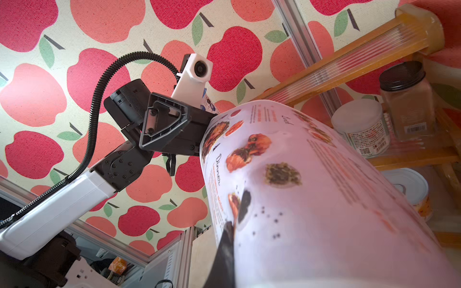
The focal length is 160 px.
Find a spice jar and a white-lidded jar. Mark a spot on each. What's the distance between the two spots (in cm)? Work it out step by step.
Spice jar: at (406, 99), depth ≈ 22.0 cm
White-lidded jar: at (359, 130), depth ≈ 24.9 cm
Offset across the image ≈ 5.7 cm
Depth offset = 24.9 - 22.0 = 2.9 cm
Total distance = √(offset across the image² + depth offset²) = √(5.7² + 2.9²) = 6.4 cm
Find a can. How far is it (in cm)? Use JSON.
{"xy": [409, 191], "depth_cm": 27.3}
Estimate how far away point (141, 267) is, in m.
0.760
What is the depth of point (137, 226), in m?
0.703
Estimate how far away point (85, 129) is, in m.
0.515
